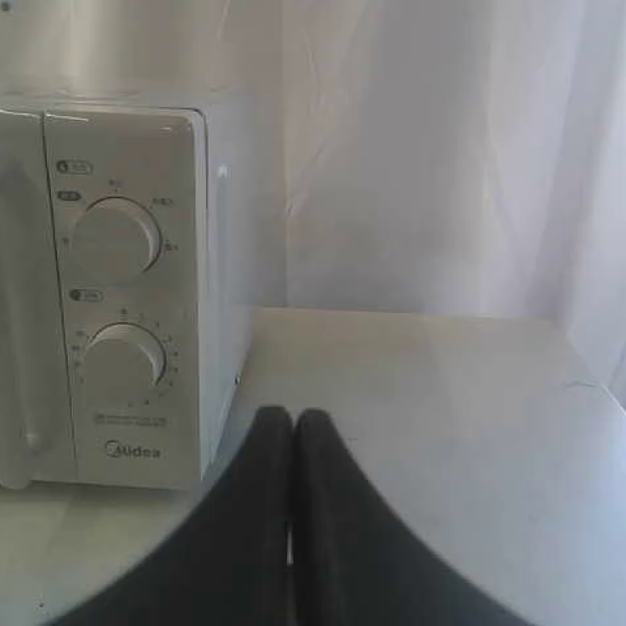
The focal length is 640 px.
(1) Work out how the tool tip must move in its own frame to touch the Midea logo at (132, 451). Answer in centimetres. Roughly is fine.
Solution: 8 centimeters left; 13 centimeters down; 19 centimeters forward.
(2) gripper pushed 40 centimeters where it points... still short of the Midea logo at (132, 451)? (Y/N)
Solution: N.
